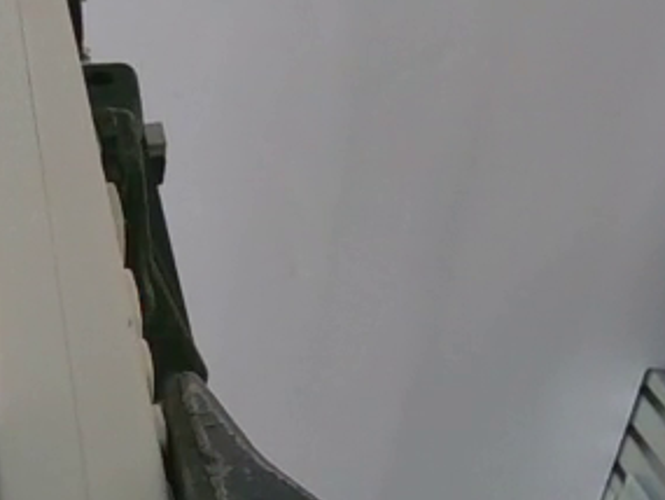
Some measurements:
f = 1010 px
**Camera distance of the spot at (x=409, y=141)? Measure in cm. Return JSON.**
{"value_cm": 62.5}

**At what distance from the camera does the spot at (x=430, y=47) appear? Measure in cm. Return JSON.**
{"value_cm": 60.5}

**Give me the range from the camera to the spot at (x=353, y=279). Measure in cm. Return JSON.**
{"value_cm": 65.5}

